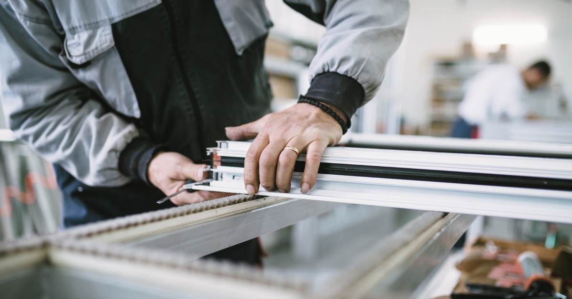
Query: How far is the black knit cuff at pixel (337, 92) from where the picture was taken? A rough figure will do. Spell it out.
Result: six hundred fifty-three millimetres
Query: How long is it, the jacket pocket at pixel (100, 68)? A rough figure will do. Spell it out.
Result: one hundred sixty-four millimetres
